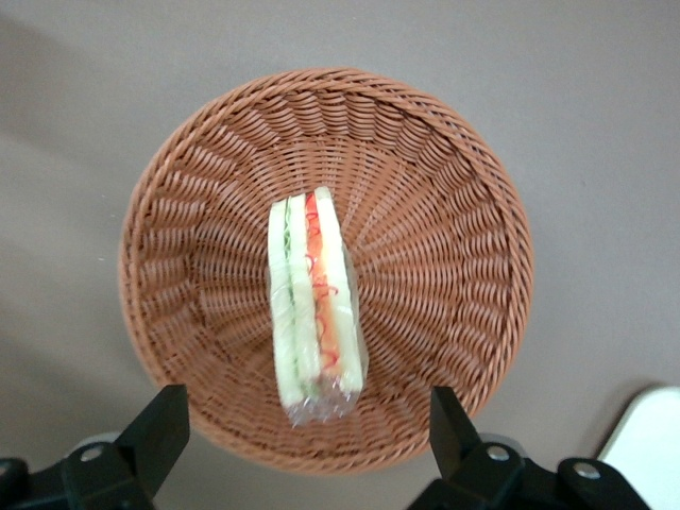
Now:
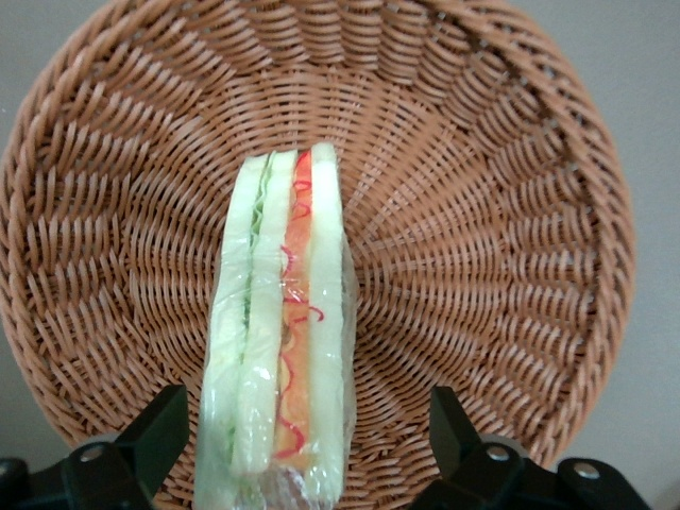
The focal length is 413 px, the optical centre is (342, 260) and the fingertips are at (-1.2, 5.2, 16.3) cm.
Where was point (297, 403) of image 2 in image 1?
[330, 339]
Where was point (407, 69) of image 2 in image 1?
[368, 131]
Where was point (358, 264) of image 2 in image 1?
[356, 262]
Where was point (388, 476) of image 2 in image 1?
[400, 410]
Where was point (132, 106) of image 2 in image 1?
[195, 182]
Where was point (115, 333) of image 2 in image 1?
[195, 336]
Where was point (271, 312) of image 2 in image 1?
[306, 293]
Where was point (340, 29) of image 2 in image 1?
[321, 114]
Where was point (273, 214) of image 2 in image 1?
[297, 236]
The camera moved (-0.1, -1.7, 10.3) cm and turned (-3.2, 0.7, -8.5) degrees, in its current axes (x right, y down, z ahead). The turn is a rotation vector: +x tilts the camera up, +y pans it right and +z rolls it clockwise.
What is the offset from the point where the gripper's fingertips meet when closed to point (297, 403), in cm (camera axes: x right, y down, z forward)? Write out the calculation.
In image 1: (330, 339)
Lens distortion: small
Without the rotation = (330, 339) rotated by (3.2, -0.7, 8.5) degrees = (315, 312)
Parallax in y = 312 - 403 = -91 px
Pixels from centre = 312 - 260 = 52 px
Depth = (focal length * move down - pixels from centre * move ahead) / parallax = (413 * (-1.7) - 52 * 10.3) / (-91) = (-702.1 - 535.6) / (-91) = -1237.7 / (-91) = 13.6 cm
Right of the camera = (x - centre x) * depth / focal length = (297 - 342) * 13.6 / 413 = -1.5 cm
Down from the camera = (y - centre y) * depth / focal length = (403 - 260) * 13.6 / 413 = 4.7 cm
Offset = (right, down, depth) - fingertips = (-1.5, 4.7, 13.6) - (-1.2, 5.2, 16.3) = (-0.3, -0.5, -2.7) cm
Would closing now pinch that exact spot? maybe
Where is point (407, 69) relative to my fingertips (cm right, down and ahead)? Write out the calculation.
In image 1: (368, 131)
Lens distortion: small
Without the rotation = (368, 131) rotated by (3.2, -0.7, 8.5) degrees = (384, 110)
Parallax in y = 110 - 69 = 41 px
Pixels from centre = 110 - 260 = -150 px
Depth = (focal length * move down - pixels from centre * move ahead) / parallax = (413 * (-1.7) - (-150) * 10.3) / 41 = (-702.1 - (-1545)) / 41 = 842.9 / 41 = 20.6 cm
Right of the camera = (x - centre x) * depth / focal length = (407 - 342) * 20.6 / 413 = 3.2 cm
Down from the camera = (y - centre y) * depth / focal length = (69 - 260) * 20.6 / 413 = -9.5 cm
Offset = (right, down, depth) - fingertips = (3.2, -9.5, 20.6) - (-1.2, 5.2, 16.3) = (4.4, -14.7, 4.3) cm
Would closing now pinch that exact spot? no
